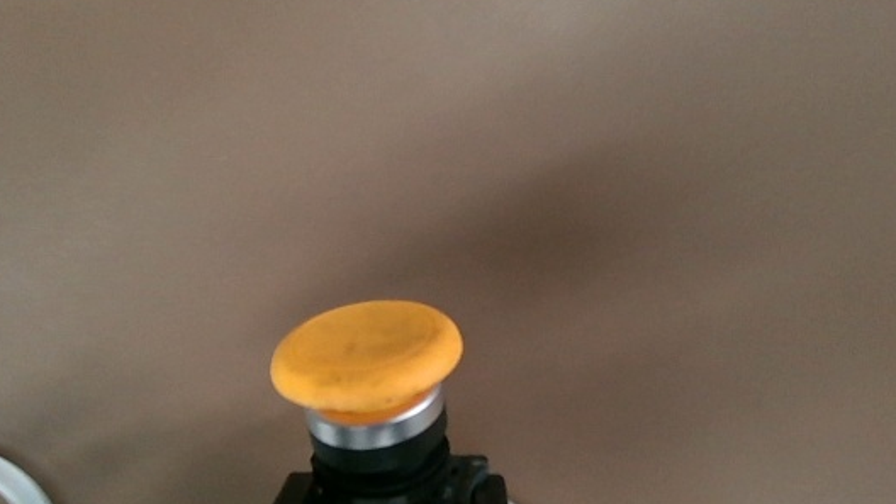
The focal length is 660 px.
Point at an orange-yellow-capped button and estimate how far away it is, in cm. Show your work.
Pixel: (364, 358)
Endpoints: (277, 389), (457, 329)
Span in the image = √((457 - 277)² + (389 - 329)²) = 190 px
Physical span ≈ 4.0 cm
Distance from the camera = focal length · physical span / span in the image = 660 · 4.0 / 190 = 13.9 cm
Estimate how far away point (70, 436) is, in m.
0.610
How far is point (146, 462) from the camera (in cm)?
60.8
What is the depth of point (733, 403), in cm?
50.7
